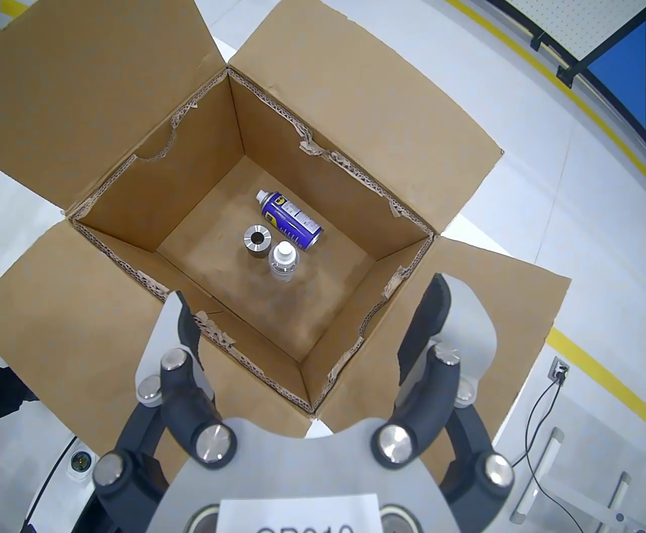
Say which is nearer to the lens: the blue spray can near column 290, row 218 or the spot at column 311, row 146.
The spot at column 311, row 146, I think.
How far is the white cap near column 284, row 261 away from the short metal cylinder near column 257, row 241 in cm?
I get 9.8cm.
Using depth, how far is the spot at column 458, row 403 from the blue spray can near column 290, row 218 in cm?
approx 31.7cm
